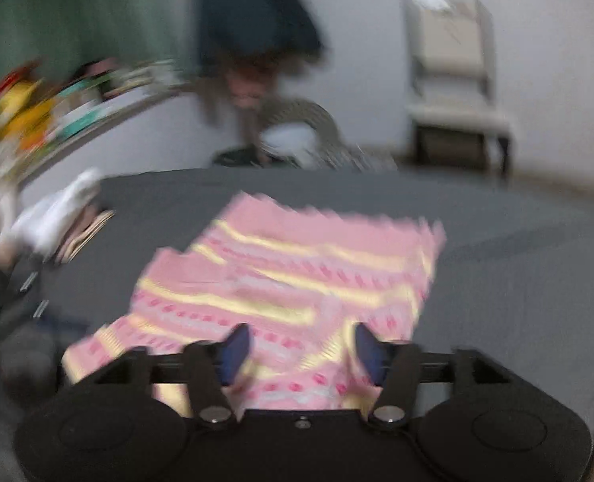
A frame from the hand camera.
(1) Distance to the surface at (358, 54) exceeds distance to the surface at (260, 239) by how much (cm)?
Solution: 88.4 centimetres
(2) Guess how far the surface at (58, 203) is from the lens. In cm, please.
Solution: 42.2 centimetres
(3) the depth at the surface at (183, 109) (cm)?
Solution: 125.9 centimetres
